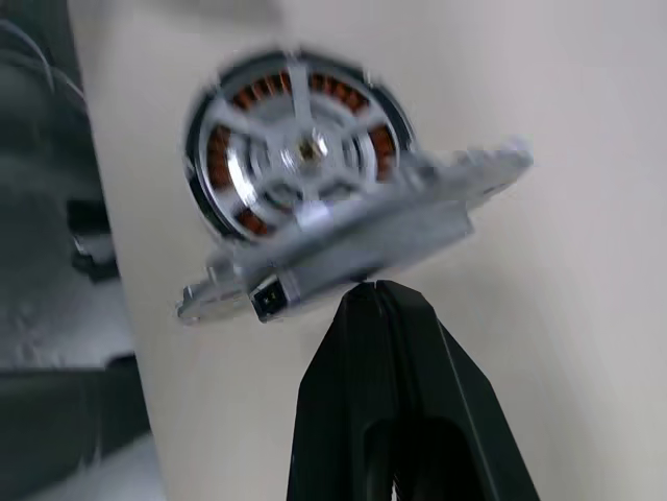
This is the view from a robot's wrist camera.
**Question:** quick check: pixel (285, 180) or pixel (347, 305) closer to cam?
**Answer:** pixel (347, 305)

**Question:** How long would a straight line from pixel (364, 330) to pixel (244, 109) be? Roughly is fine. Write numbers in words.
**Answer:** five inches

**Question:** What's the camera depth reading for pixel (244, 109)? Roughly is fine. Write numbers in words.
**Answer:** six inches

**Question:** Judging from the image, how far is pixel (285, 180) from pixel (299, 266)? Roughly is fine. Write numbers in words.
**Answer:** three inches

**Question:** Range to pixel (364, 330)? Roughly is fine. Write numbers in words.
**Answer:** three inches

**Question:** How far does pixel (236, 209) lie from the point of view of this shot? Roughly is fine. Write numbers in words.
**Answer:** six inches

